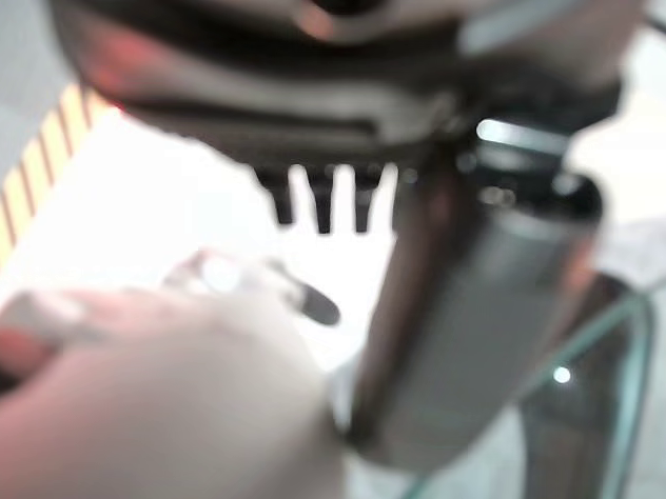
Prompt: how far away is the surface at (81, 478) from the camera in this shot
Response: 61 mm from the camera.

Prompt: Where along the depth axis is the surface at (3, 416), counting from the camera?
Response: It's roughly 67 mm from the lens.

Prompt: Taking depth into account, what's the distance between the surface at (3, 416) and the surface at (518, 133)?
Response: 114 mm

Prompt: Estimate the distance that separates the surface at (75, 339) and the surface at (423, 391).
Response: That's roughly 88 mm.

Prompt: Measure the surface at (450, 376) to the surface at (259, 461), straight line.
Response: ~50 mm

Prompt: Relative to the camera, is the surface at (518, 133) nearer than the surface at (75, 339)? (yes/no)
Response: yes

